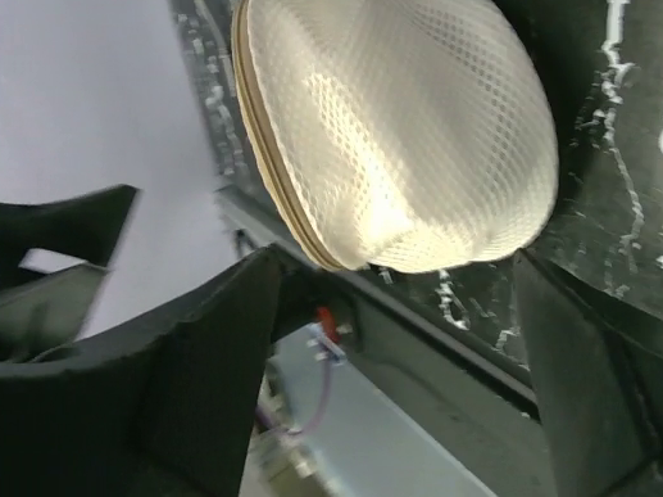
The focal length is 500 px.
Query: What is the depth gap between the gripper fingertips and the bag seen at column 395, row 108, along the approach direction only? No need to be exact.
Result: The approach-axis offset between the TCP and the bag is 8 cm.
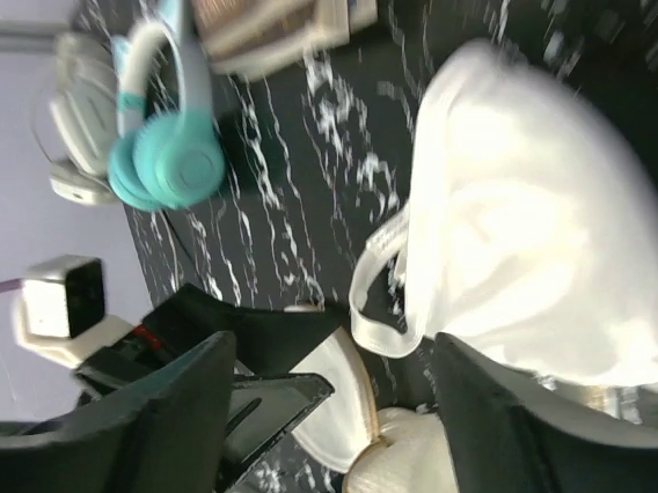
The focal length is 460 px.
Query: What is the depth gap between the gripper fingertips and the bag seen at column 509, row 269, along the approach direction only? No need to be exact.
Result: The approach-axis offset between the TCP and the bag seen at column 509, row 269 is 6 cm.
